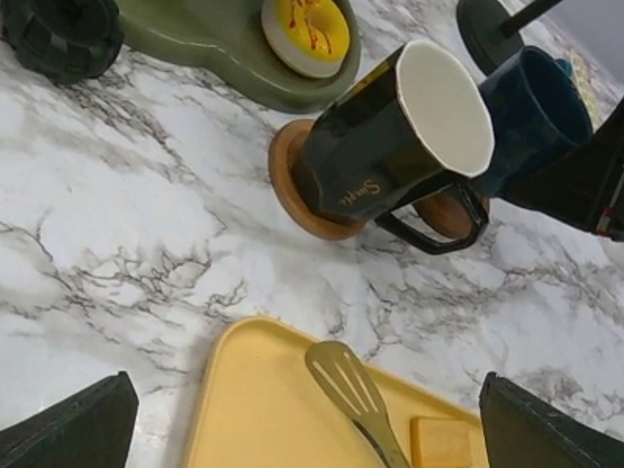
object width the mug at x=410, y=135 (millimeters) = 103
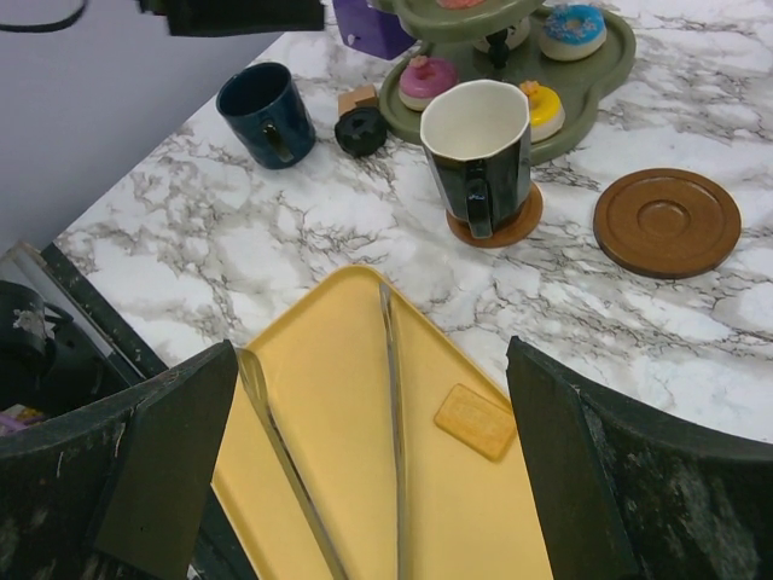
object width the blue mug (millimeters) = 84
